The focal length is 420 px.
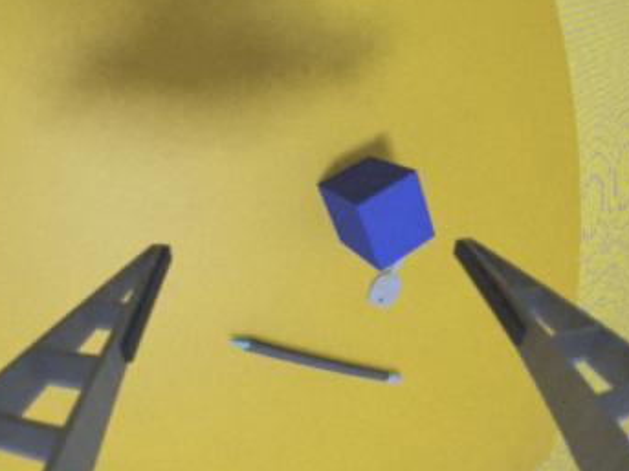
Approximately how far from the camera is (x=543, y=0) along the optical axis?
27.9cm

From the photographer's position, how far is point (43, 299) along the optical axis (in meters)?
0.207

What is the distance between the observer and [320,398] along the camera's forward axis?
307mm

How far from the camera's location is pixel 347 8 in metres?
0.221

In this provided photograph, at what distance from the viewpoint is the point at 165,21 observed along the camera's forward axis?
0.612ft

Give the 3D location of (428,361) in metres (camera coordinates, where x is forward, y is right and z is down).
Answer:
(0.341, 0.098, 0.109)

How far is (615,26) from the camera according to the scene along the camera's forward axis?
54.58 inches

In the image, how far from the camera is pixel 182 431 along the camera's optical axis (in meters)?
0.272

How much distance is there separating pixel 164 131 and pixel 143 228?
0.055 m

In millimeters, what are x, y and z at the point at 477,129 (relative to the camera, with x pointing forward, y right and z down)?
(285, 121, -74)

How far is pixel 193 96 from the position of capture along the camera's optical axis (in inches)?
8.09
